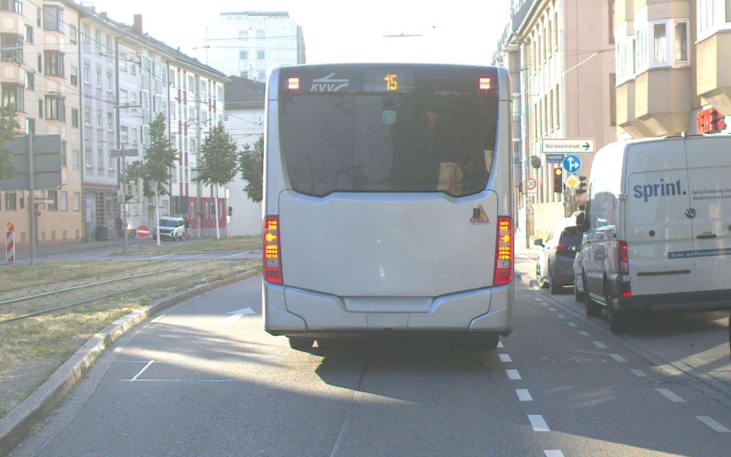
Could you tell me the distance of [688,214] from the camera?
20.9 m

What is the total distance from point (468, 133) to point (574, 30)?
189 ft

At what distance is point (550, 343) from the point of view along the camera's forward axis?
2091cm

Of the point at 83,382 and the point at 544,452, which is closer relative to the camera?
the point at 544,452

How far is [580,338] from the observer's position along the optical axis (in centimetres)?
2151

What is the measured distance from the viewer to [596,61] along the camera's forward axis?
7181 centimetres

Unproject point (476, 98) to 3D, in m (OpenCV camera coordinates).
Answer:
(1.08, -1.25, 16.10)

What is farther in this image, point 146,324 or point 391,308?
point 146,324

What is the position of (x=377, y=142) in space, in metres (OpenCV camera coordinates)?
(0.11, -0.83, 16.12)

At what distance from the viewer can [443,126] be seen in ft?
52.9

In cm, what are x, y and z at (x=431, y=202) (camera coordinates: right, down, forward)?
(64, -25, 1607)

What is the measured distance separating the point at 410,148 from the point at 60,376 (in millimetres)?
3975

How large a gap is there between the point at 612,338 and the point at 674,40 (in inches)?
925

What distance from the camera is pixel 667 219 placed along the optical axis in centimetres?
2095

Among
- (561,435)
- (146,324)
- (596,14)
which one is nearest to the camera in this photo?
(561,435)

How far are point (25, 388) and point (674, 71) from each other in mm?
30370

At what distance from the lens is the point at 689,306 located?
2086 cm

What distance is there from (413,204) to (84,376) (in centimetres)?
354

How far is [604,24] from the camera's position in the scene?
236 feet

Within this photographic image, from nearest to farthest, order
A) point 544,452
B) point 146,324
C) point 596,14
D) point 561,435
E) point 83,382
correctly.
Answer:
point 544,452
point 561,435
point 83,382
point 146,324
point 596,14

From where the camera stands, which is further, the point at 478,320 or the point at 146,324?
the point at 146,324

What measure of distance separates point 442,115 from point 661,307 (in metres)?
5.98

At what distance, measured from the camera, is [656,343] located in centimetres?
2043
